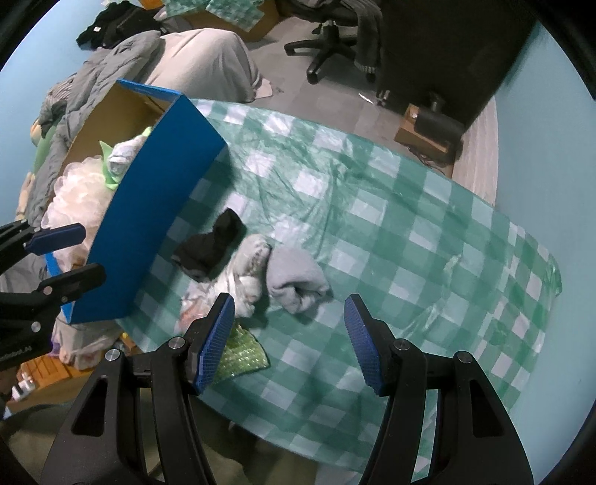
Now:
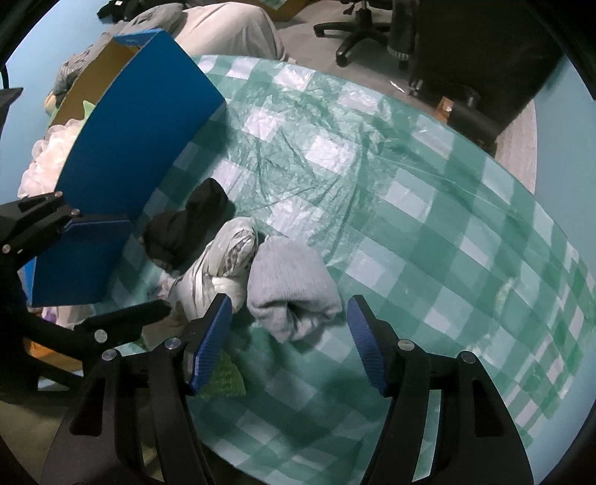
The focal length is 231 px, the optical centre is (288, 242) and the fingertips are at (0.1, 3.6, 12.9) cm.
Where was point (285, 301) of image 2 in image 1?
[293, 282]
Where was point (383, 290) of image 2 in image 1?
[356, 273]
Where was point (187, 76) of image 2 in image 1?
[199, 129]
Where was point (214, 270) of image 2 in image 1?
[241, 271]
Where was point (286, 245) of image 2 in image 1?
[289, 249]
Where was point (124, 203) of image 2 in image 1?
[153, 230]
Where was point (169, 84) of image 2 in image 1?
[187, 136]
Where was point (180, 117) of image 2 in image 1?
[195, 160]
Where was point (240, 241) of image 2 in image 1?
[260, 249]
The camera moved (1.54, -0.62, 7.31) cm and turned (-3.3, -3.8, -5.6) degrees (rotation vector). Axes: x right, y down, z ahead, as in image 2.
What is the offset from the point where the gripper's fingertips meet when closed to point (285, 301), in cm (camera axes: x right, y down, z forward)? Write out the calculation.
In image 1: (293, 282)
Lens distortion: small
Without the rotation = (293, 282) rotated by (3.3, 3.8, 5.6) degrees = (305, 270)
Shift in y = 270 - 301 = -31 px
Pixels from centre = 270 - 242 = 28 px
Depth = (focal length * move down - pixels from centre * move ahead) / shift = (231 * (-0.62) - 28 * 7.31) / (-31) = (-143.22 - 204.68) / (-31) = -347.9 / (-31) = 11.2 cm
Right of the camera = (x - centre x) * depth / focal length = (285 - 288) * 11.2 / 231 = -0.1 cm
Down from the camera = (y - centre y) * depth / focal length = (301 - 242) * 11.2 / 231 = 2.9 cm
From the fingertips = (right, down, depth) - fingertips = (-0.1, 2.9, 11.2) - (0.1, 3.6, 12.9) = (-0.2, -0.7, -1.7) cm
If I closed now, would that point be between the fingertips? maybe
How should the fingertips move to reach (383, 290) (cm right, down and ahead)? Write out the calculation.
In image 1: (356, 273)
Lens distortion: small
Without the rotation = (356, 273) rotated by (3.3, 3.8, 5.6) degrees = (370, 267)
Shift in y = 267 - 290 = -23 px
Pixels from centre = 267 - 242 = 25 px
Depth = (focal length * move down - pixels from centre * move ahead) / shift = (231 * (-0.62) - 25 * 7.31) / (-23) = (-143.22 - 182.75) / (-23) = -325.97 / (-23) = 14.2 cm
Right of the camera ≈ 6.3 cm
Down from the camera ≈ 3.2 cm
From the fingertips = (right, down, depth) - fingertips = (6.3, 3.2, 14.2) - (0.1, 3.6, 12.9) = (6.2, -0.4, 1.3) cm
If I closed now, would that point be between the fingertips? no
